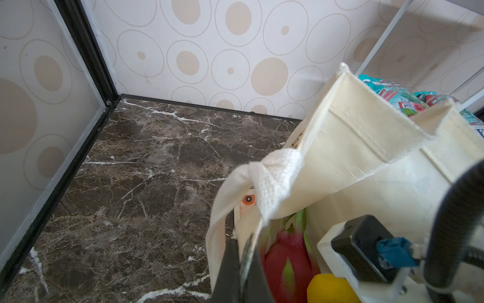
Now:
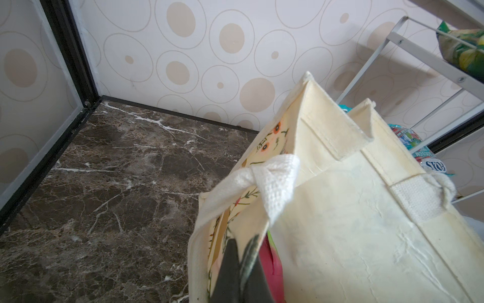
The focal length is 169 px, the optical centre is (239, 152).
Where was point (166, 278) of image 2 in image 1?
[190, 258]
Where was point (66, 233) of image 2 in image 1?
[99, 219]
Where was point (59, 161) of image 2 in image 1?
[88, 156]
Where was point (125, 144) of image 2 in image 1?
[144, 136]
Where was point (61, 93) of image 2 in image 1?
[85, 94]
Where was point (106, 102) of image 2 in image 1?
[124, 100]
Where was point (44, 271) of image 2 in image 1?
[84, 251]
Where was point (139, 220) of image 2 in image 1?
[161, 206]
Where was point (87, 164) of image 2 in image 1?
[112, 157]
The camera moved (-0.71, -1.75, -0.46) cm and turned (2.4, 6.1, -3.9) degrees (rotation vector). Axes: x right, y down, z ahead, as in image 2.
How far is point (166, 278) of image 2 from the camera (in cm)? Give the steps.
Match in image 1: (190, 258)
Lens distortion: small, but non-square pixels can throw off triangulation
Estimated depth ≈ 26.3 cm
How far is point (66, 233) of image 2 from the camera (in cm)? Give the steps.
Match in image 1: (99, 219)
Lens distortion: small
Without the rotation = (99, 219) rotated by (-2.4, -6.1, 3.9) degrees = (57, 223)
Disparity in y = 223 - 233 = -10 px
Pixels from centre = 223 - 152 = 71 px
Depth = (focal length * move down - pixels from centre * move ahead) / disparity = (169 * (-1.75) - 71 * (-0.46)) / (-10) = (-295.75 - (-32.66)) / (-10) = -263.09 / (-10) = 26.3 cm
